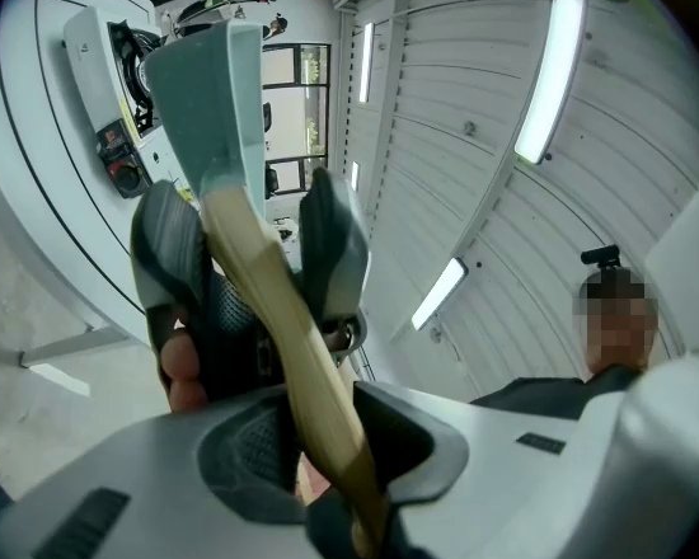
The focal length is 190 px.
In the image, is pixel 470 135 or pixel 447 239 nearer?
pixel 470 135

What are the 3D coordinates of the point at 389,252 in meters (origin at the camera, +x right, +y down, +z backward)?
(0.680, -0.464, -3.246)

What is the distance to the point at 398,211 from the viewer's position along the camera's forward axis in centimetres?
278.4

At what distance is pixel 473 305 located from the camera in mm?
1844

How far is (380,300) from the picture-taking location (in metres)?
3.842

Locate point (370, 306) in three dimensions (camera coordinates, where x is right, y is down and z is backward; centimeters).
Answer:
(48.8, 62.7, -440.0)

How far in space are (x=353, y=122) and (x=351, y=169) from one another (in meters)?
0.946

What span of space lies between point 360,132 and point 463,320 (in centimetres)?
347.7

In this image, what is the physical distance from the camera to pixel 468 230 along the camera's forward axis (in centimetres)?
156.8

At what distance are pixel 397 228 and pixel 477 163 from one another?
5.027 feet

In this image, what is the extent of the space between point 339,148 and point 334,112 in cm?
77.3

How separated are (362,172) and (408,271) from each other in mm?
1836

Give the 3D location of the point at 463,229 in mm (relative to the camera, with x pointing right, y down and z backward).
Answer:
(1002, -446, -1574)

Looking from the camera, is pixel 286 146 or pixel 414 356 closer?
pixel 414 356

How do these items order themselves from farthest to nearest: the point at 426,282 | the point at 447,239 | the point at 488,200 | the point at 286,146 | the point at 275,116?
the point at 286,146 → the point at 275,116 → the point at 426,282 → the point at 447,239 → the point at 488,200

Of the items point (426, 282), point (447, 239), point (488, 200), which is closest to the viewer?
point (488, 200)

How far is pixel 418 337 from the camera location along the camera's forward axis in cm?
283.0

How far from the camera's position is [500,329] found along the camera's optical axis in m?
1.563

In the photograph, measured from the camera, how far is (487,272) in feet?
5.367

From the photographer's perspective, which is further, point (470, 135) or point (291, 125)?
point (291, 125)

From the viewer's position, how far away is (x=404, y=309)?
3.039 metres

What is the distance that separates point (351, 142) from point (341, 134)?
1.253 feet

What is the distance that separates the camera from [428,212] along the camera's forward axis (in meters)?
2.214
